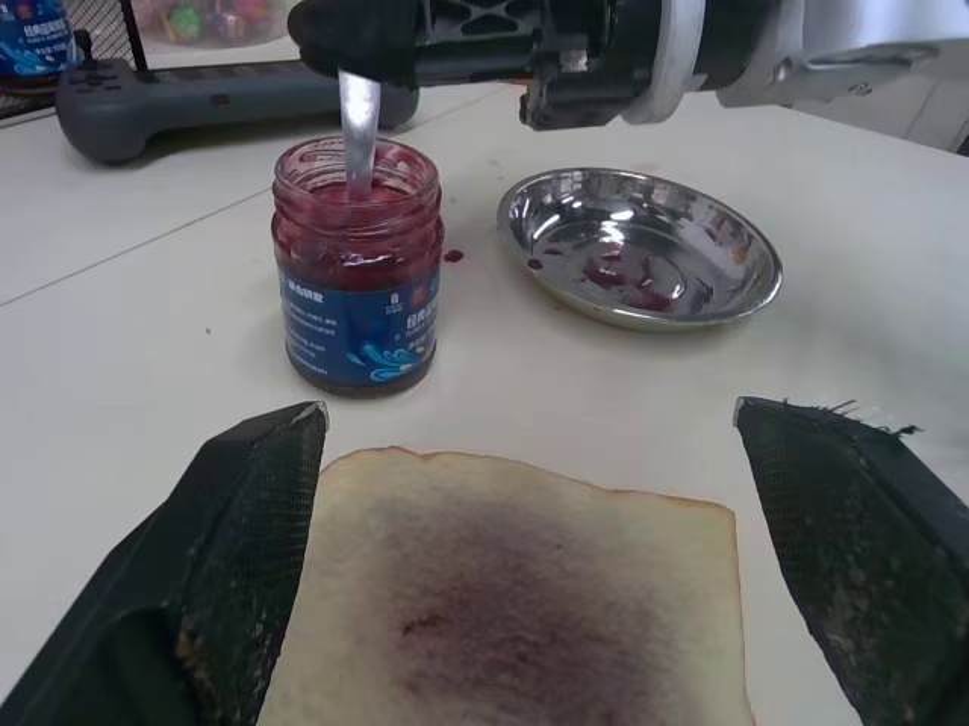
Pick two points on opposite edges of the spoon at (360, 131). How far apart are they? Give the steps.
Physical size ≈ 3.4 cm
Edges: (360, 77), (360, 192)
Apparent size = 192 − 77 = 115 px
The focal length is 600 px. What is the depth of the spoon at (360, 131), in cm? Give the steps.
Distance = focal length × physical size / apparent size = 600 × 3.4 / 115 = 17.7 cm
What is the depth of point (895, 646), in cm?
6.4
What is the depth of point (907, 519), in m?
0.06
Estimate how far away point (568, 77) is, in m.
0.17
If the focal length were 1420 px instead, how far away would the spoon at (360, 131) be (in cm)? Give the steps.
Distance = focal length × physical size / apparent size = 1420 × 3.4 / 115 = 42.0 cm
